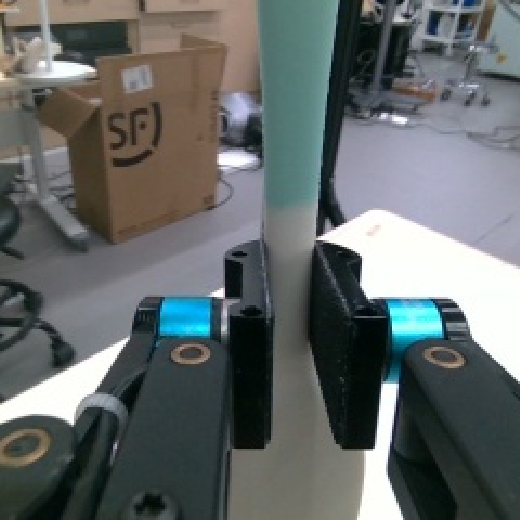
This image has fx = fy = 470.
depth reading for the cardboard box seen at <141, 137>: 1.68 metres
